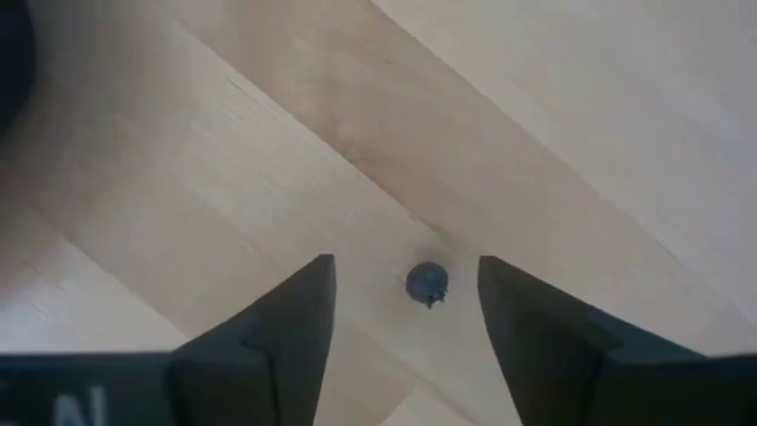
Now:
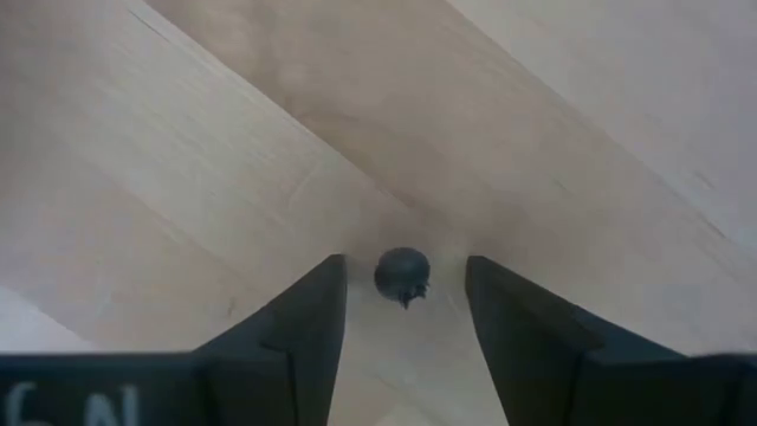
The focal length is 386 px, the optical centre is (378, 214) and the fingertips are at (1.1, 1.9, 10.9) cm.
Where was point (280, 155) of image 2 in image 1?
[338, 189]
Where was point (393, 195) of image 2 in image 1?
[422, 222]
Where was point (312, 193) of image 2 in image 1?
[361, 219]
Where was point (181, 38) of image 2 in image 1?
[267, 101]
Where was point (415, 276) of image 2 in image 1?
[437, 284]
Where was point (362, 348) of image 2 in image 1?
[391, 343]
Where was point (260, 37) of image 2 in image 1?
[325, 100]
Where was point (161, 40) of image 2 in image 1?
[252, 102]
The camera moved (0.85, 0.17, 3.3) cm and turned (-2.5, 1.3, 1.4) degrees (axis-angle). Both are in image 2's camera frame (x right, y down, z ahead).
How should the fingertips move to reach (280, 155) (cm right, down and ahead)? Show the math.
In image 1: (338, 189)
Lens distortion: small
With the camera's turn undone = (338, 189) rotated by (2.5, -1.3, -1.4) degrees = (328, 173)
Shift in x = 328 − 280 = 48 px
Pixels from centre = 328 − 378 = -50 px
Depth = (focal length × move right − pixels from centre × move ahead) / shift = (386 × 0.85 − (-50) × 3.3) / 48 = (328.1 − (-165)) / 48 = 493.1 / 48 = 10.3 cm
Right of the camera = (x − centre x) × depth / focal length = (280 − 378) × 10.3 / 386 = -2.6 cm
Down from the camera = (y − centre y) × depth / focal length = (155 − 214) × 10.3 / 386 = -1.6 cm
From the fingertips = (right, down, depth) − fingertips = (-2.6, -1.6, 10.3) − (1.1, 1.9, 10.9) = (-3.7, -3.5, -0.6) cm
If I closed now, would that point be between the fingertips? no
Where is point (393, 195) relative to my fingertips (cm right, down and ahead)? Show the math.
In image 1: (422, 222)
Lens distortion: small
With the camera's turn undone = (422, 222) rotated by (2.5, -1.3, -1.4) degrees = (413, 204)
Shift in x = 413 − 393 = 20 px
Pixels from centre = 413 − 378 = 35 px
Depth = (focal length × move right − pixels from centre × move ahead) / shift = (386 × 0.85 − 35 × 3.3) / 20 = (328.1 − 115.5) / 20 = 212.6 / 20 = 10.6 cm
Right of the camera = (x − centre x) × depth / focal length = (393 − 378) × 10.6 / 386 = 0.4 cm
Down from the camera = (y − centre y) × depth / focal length = (195 − 214) × 10.6 / 386 = -0.5 cm
From the fingertips = (right, down, depth) − fingertips = (0.4, -0.5, 10.6) − (1.1, 1.9, 10.9) = (-0.7, -2.4, -0.3) cm
If I closed now, would that point be between the fingertips? no
